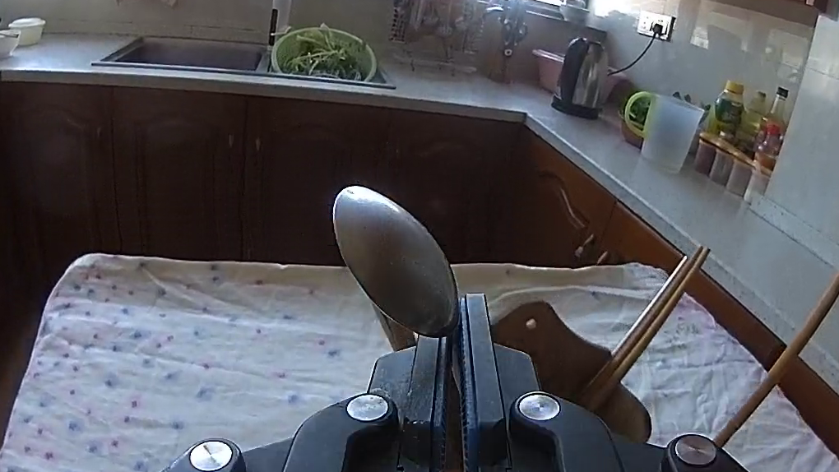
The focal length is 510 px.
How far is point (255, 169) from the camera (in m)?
1.203
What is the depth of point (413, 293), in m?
0.100
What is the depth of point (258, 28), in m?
1.540
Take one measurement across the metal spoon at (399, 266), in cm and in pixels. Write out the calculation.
Physical span ~ 3.8 cm
Endpoints: (347, 187), (445, 334)
Span in the image = sqrt((445 - 347)**2 + (334 - 187)**2) = 177 px
